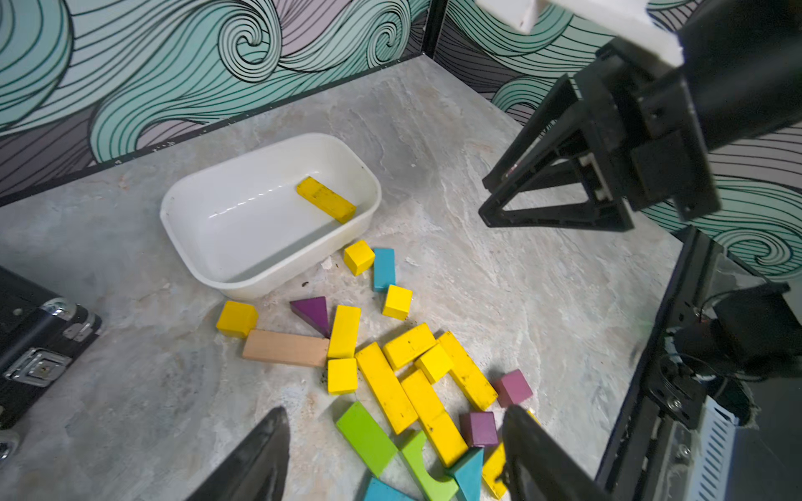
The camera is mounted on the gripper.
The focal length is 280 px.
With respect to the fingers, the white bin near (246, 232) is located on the left.
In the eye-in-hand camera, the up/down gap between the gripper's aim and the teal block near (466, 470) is 0.211 m down.
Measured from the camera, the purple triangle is 0.326 m away.
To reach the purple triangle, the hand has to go left.
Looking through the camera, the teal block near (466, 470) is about 0.274 m away.
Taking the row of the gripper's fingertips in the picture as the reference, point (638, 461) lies below it.
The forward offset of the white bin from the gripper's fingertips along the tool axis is 0.296 m.
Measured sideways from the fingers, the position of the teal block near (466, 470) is 0.069 m right.
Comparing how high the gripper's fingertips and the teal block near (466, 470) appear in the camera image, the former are higher.
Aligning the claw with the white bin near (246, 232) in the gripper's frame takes 0.205 m left and 0.060 m down.
